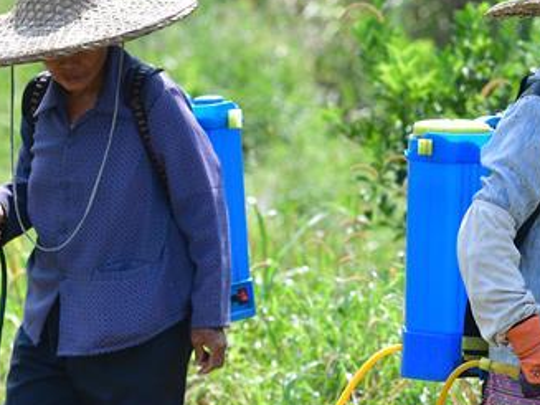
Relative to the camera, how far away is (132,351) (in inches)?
315

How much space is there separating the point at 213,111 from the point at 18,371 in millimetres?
810

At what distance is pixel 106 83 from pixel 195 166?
28 cm

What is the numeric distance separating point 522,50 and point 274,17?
10.8m

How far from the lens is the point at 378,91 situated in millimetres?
11332

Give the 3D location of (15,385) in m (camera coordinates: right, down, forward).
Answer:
(-0.59, 0.43, 8.30)

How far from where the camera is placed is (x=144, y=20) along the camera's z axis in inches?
308

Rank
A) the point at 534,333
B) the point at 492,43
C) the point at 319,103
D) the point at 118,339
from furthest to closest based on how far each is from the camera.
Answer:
the point at 319,103
the point at 492,43
the point at 118,339
the point at 534,333

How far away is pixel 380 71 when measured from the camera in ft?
36.5

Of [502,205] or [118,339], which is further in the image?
[118,339]

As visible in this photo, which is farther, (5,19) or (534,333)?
(5,19)

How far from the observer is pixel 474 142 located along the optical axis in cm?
726

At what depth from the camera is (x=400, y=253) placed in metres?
11.4

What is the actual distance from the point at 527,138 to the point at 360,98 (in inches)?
453

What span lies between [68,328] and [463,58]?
3630 millimetres

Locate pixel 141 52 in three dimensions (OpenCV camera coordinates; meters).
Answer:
(-0.71, -0.83, 19.62)

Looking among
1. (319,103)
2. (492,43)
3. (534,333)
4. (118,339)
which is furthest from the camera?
(319,103)

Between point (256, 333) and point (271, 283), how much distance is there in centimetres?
18

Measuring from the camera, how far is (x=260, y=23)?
70.2 ft

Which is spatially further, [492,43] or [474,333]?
[492,43]

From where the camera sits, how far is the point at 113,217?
7952 mm

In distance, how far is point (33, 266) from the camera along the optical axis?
8.23 m

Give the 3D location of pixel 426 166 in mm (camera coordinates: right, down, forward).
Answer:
(326, -75, 7372)
